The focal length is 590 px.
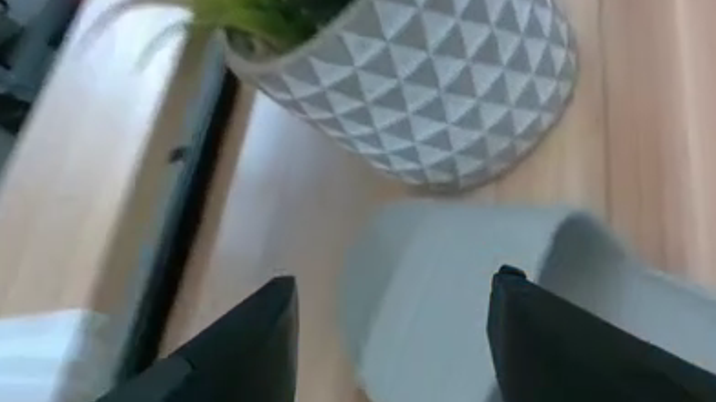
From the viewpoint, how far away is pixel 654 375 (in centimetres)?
6.8

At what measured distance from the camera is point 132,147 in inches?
9.42

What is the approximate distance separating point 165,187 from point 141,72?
0.236 feet

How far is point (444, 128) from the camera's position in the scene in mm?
265

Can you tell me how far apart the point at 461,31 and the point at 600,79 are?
9.0 centimetres

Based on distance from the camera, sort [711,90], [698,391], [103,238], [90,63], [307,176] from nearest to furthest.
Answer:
1. [698,391]
2. [103,238]
3. [711,90]
4. [90,63]
5. [307,176]

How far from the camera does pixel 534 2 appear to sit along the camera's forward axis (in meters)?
0.27

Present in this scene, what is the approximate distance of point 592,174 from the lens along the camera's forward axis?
0.27m

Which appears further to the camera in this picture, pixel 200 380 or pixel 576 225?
pixel 576 225

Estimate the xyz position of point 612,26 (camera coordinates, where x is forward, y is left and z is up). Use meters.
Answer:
(0.296, -0.126, 0.086)

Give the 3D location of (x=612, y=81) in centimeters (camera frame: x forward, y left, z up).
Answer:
(28.2, -12.0, 5.6)

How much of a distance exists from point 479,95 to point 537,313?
0.18 metres

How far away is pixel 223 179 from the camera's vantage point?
0.49 m

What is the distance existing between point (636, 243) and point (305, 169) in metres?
0.23

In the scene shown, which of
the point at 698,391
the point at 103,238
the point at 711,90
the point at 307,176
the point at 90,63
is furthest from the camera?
the point at 307,176

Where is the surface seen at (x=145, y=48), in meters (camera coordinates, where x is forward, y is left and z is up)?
(0.284, 0.104, 0.075)

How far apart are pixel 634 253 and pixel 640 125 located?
2.37 inches

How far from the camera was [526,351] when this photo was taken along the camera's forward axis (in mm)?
90

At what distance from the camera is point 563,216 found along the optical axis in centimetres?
21.3

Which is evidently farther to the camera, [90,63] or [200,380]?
[90,63]

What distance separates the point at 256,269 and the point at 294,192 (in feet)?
0.19

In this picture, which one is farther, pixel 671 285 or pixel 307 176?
pixel 307 176

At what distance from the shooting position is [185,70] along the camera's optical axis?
0.826 feet
